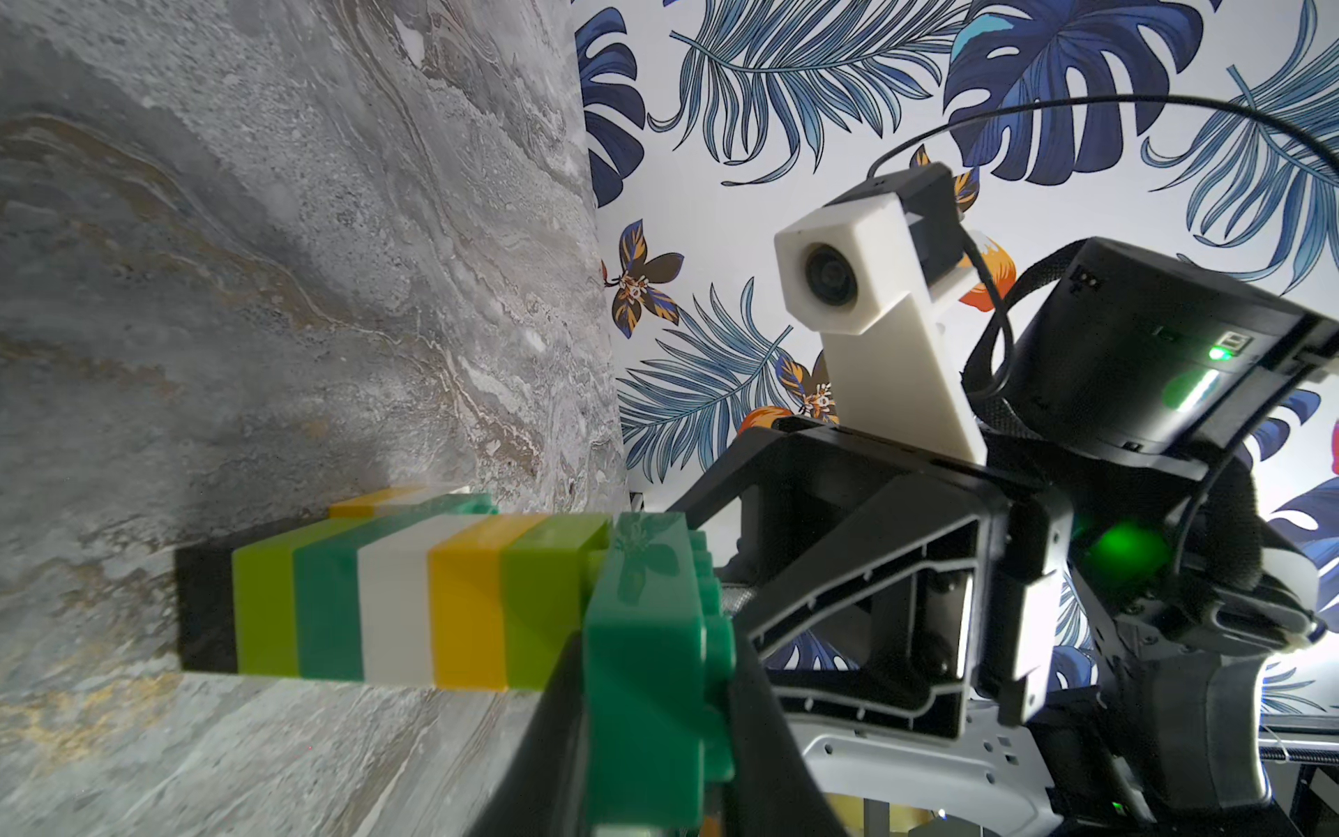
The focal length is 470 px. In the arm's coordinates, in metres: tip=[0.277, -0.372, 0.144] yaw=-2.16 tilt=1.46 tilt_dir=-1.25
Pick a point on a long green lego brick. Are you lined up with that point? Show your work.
Long green lego brick: at (657, 635)
Spot straight below the gripper: (141, 656)
Error right in the picture ≈ -0.029 m (measured in the arm's xy plane; from this camera angle, the point appears right of the landing spot)
Error up in the picture ≈ 0.005 m
Picture right, in the arm's axes = (cos(yaw), sin(yaw)) = (cos(-2.16), sin(-2.16)) = (-0.556, -0.831)
Picture up, in the arm's axes = (-sin(yaw), cos(yaw)) = (0.831, -0.556)
Move = error right × picture right + error up × picture up = -0.029 × (-0.556, -0.831) + 0.005 × (0.831, -0.556) = (0.020, 0.021) m
Target = tip + move = (0.277, -0.372) + (0.020, 0.021) = (0.297, -0.351) m
Distance to move = √(0.020² + 0.021²) = 0.029 m
Lined up (within 0.02 m)? 0.029 ≥ 0.02, so no
